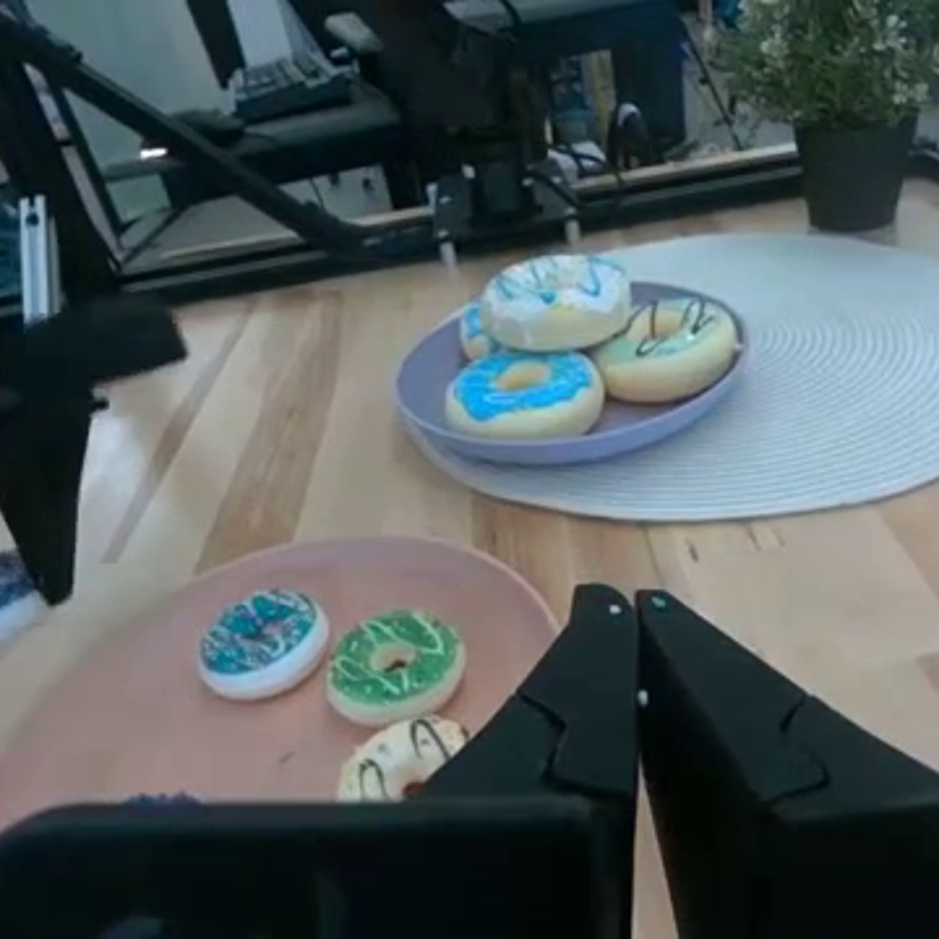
fingertips to the green donut seen at (400, 655): 20.6 cm
the white placemat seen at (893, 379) distance from fingertips: 38.5 cm
the white-iced donut seen at (556, 301) or the lilac dish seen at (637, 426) nearest fingertips: the lilac dish
